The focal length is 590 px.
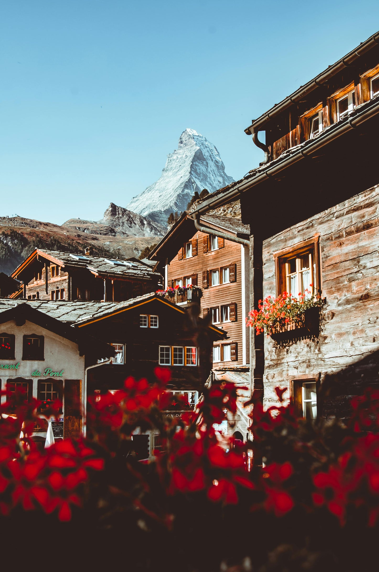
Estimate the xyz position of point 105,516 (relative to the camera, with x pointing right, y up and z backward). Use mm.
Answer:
(-369, -1016, -2605)

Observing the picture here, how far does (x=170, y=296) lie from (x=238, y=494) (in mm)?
36736

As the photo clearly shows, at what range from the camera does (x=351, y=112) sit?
27.6 feet

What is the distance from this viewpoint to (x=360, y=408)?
170 inches

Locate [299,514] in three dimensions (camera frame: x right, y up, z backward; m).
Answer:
(0.52, -1.08, -2.79)

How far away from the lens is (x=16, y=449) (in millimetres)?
3691

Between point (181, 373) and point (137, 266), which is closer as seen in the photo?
point (181, 373)

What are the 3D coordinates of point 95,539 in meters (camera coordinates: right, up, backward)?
(-0.43, -1.17, -2.73)

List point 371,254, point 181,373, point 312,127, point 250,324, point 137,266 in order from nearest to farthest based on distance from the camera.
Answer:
1. point 371,254
2. point 250,324
3. point 312,127
4. point 181,373
5. point 137,266

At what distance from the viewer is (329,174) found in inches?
381

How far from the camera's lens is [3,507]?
2672 millimetres

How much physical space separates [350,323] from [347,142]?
2.77 metres

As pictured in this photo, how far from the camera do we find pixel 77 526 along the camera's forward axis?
2783 millimetres

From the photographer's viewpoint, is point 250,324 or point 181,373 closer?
point 250,324

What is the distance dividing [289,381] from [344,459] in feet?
25.2

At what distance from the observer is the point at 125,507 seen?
8.77 ft

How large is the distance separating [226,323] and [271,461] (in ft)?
110

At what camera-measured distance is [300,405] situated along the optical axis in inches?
398

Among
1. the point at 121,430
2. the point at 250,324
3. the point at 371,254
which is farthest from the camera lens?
the point at 250,324

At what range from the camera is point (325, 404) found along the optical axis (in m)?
9.43

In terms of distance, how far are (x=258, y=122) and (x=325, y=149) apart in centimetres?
524

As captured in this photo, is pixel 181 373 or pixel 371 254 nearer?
pixel 371 254

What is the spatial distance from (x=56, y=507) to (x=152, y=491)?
0.47m
